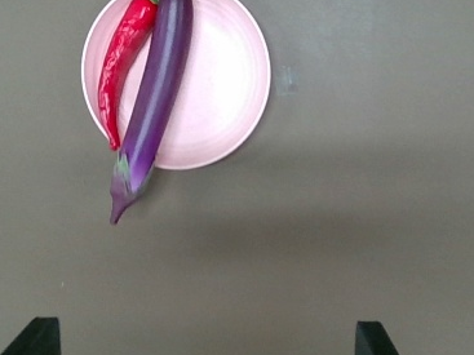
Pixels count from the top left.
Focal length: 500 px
end effector tip to the red chili pepper distance: 398 millimeters
fingertip distance (the pale pink plate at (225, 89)): 385 millimeters
L/R offset from the fingertips to the purple eggplant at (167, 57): left by 64 millimeters
EE vertical move in image to aim at the purple eggplant: up
